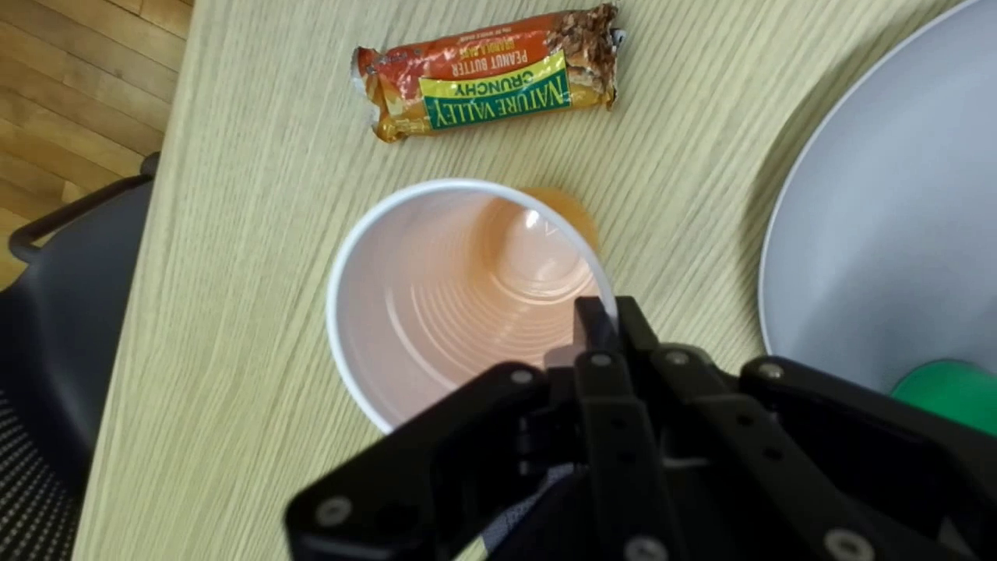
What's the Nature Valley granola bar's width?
approximately 4.1 centimetres
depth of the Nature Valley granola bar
approximately 26.1 centimetres
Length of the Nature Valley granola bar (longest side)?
approximately 11.8 centimetres
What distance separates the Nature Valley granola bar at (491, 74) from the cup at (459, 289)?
approximately 10.0 centimetres
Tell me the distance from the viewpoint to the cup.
approximately 24.5 centimetres
